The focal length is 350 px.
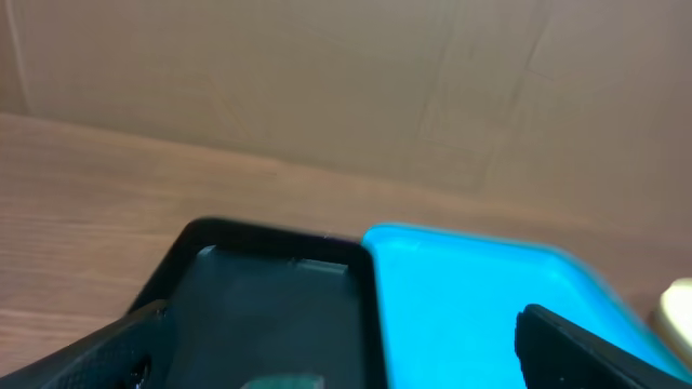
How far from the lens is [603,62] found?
560 millimetres

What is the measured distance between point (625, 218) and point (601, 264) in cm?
26.6

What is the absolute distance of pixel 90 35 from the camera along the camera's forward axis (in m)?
0.503

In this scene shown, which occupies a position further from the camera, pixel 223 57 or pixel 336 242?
pixel 223 57

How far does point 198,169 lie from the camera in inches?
20.30

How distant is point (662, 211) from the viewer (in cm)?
70.7

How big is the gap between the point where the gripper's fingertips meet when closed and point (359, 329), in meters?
0.234

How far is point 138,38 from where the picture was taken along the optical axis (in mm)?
508

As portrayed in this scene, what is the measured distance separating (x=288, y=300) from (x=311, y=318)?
0.029 meters

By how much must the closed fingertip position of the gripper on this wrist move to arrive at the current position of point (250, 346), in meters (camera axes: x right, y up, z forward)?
(-0.075, -0.085, 0.180)

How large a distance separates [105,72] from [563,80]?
72.4cm

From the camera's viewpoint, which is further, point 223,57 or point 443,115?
point 443,115

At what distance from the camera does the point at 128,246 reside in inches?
13.69

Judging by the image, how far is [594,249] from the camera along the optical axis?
553mm

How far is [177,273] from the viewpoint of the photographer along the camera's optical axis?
314mm

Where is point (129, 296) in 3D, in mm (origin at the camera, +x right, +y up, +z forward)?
(-186, -86, 297)

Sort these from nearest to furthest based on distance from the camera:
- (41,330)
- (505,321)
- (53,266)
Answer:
1. (41,330)
2. (53,266)
3. (505,321)

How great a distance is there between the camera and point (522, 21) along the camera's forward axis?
1.721 feet

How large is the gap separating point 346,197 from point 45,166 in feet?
1.288

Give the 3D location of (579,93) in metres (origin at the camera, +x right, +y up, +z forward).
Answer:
(0.388, 0.171, 0.582)

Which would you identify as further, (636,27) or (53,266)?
(636,27)

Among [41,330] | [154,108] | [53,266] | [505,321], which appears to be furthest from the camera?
[154,108]

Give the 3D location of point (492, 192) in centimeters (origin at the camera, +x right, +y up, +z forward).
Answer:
(27.4, 0.5, 66.2)

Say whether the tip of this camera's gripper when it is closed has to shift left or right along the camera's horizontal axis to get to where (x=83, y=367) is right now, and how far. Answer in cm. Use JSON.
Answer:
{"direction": "left", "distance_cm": 4.7}

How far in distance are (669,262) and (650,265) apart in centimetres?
6.0

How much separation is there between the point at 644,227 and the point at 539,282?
0.426m

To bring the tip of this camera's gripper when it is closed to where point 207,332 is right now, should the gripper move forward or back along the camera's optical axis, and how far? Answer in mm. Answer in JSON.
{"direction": "forward", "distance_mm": 184}
